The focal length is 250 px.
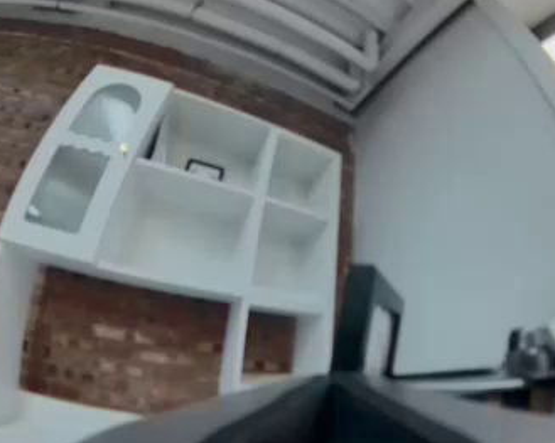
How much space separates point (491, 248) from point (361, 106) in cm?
144.6

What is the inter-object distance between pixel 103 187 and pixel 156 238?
0.297 meters

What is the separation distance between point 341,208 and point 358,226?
0.143 m

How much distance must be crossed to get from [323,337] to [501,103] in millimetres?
1096

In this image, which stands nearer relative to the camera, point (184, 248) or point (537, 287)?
point (537, 287)

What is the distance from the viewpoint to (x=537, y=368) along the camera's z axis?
0.100 m

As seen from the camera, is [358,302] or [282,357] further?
[282,357]

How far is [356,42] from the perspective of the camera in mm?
1437

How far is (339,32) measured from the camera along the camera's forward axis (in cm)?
140.8

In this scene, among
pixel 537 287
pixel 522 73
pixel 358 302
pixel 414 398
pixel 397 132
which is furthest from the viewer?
pixel 397 132

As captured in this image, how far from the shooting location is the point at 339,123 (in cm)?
169.1

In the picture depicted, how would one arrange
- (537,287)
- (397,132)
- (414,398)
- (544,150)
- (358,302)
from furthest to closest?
1. (397,132)
2. (544,150)
3. (537,287)
4. (358,302)
5. (414,398)

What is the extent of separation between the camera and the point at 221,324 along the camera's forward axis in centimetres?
92.7

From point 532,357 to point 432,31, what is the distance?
1.852 m

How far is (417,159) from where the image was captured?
1.071m

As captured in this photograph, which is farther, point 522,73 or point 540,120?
point 522,73

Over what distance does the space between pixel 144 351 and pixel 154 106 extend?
0.814 m

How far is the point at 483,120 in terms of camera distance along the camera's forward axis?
781 millimetres

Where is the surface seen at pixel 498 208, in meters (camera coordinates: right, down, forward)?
(0.713, -0.063, 0.646)

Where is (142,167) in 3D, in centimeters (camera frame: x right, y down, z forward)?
(-41.4, -16.8, 76.2)

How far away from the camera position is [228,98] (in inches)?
53.78

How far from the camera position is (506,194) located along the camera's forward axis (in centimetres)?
62.9

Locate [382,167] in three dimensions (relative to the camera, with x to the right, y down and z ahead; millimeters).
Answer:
(561, -306, 1307)
